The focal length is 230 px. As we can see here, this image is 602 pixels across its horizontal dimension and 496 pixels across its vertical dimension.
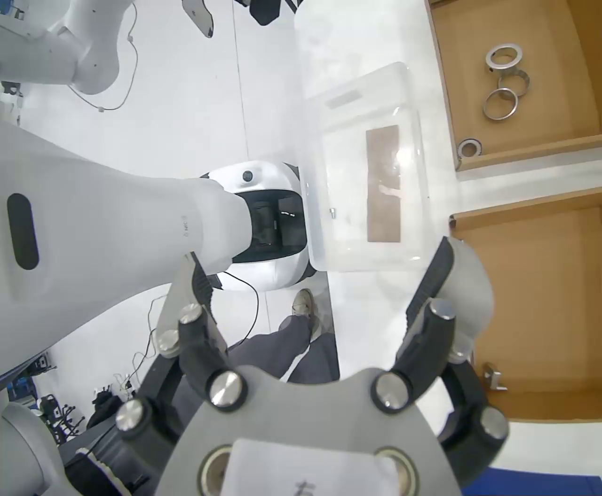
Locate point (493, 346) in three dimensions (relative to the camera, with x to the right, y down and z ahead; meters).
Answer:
(0.301, 0.184, 0.364)

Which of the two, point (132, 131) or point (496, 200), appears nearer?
point (496, 200)

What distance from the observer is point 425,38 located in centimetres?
37.6

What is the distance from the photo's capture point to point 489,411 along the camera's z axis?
0.06 m

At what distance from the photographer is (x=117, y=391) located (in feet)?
7.90

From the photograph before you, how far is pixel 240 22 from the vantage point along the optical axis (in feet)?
4.61

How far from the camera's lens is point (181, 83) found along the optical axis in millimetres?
1668

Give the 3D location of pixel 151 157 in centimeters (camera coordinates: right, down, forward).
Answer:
(-136.4, -67.7, 183.9)

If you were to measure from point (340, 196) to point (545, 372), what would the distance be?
0.45 m

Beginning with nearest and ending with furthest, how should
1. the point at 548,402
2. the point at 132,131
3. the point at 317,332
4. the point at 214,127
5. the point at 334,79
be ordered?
the point at 548,402 < the point at 334,79 < the point at 317,332 < the point at 214,127 < the point at 132,131

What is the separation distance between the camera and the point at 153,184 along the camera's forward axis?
39.6 cm

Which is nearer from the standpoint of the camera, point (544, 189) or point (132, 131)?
point (544, 189)

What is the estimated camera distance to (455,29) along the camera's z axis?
0.35m

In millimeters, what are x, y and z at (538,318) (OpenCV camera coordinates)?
(350, 128, 333)

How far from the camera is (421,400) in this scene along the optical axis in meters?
0.42

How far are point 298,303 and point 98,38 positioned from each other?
1.15 meters

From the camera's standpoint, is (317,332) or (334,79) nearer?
(334,79)

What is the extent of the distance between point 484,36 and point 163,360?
553 millimetres

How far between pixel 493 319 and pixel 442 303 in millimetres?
394

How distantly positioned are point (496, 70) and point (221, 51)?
5.900 ft

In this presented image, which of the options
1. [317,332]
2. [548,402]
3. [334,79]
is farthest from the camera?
[317,332]

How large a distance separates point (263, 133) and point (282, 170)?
1.841 ft

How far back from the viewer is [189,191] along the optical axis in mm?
460
